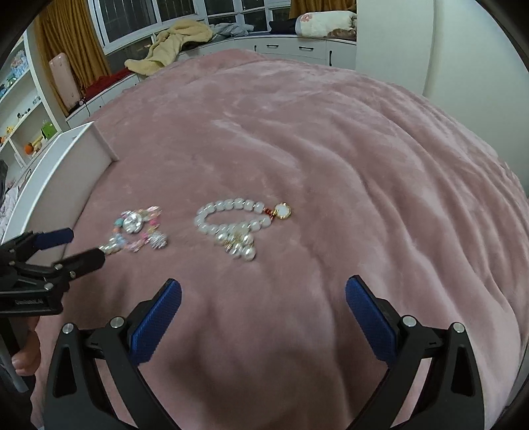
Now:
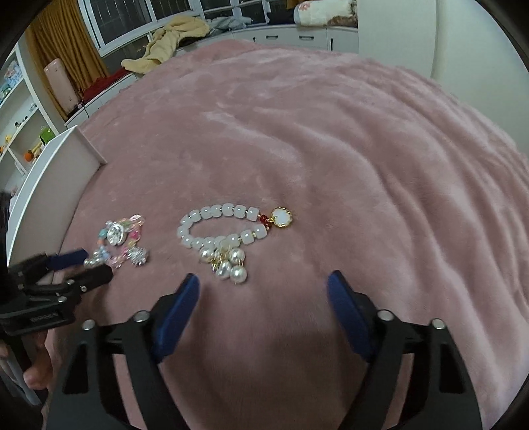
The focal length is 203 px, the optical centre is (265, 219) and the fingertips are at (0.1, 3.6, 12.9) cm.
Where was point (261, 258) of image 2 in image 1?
[266, 241]
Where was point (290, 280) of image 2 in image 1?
[289, 258]
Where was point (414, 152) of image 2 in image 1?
[392, 162]
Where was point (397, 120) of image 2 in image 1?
[381, 135]
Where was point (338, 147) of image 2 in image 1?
[330, 156]
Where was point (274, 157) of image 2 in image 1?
[276, 163]
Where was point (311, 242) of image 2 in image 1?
[306, 230]
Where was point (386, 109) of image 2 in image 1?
[372, 126]
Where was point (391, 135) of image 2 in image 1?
[374, 148]
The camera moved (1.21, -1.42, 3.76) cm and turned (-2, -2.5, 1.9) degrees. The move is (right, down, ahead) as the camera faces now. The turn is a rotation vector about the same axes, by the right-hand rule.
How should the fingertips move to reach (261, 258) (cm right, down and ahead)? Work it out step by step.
Same point in image 1: (266, 241)
Lens distortion: small
With the camera's turn undone = (266, 241) rotated by (2, 2.5, -1.9) degrees = (275, 234)
Shift in y = 234 - 258 = -24 px
Pixels from centre = 234 - 219 = 15 px
Depth = (focal length × move down - pixels from centre × move ahead) / shift = (203 × (-1.42) - 15 × 3.76) / (-24) = (-288.26 - 56.4) / (-24) = -344.66 / (-24) = 14.4 cm
Right of the camera = (x - centre x) × depth / focal length = (261 - 265) × 14.4 / 203 = -0.3 cm
Down from the camera = (y - centre y) × depth / focal length = (258 - 219) × 14.4 / 203 = 2.8 cm
Offset = (right, down, depth) - fingertips = (-0.3, 2.8, 14.4) - (0.1, 3.6, 12.9) = (-0.4, -0.8, 1.5) cm
Would closing now pinch that exact spot? no
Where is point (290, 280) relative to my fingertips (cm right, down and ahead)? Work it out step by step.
Same point in image 1: (289, 258)
Lens distortion: too large to triangulate
Depth ≈ 12.5 cm
Right of the camera ≈ 1.6 cm
Down from the camera ≈ 3.9 cm
Offset = (right, down, depth) - fingertips = (1.6, 3.9, 12.5) - (0.1, 3.6, 12.9) = (1.5, 0.3, -0.4) cm
Would closing now pinch that exact spot? yes
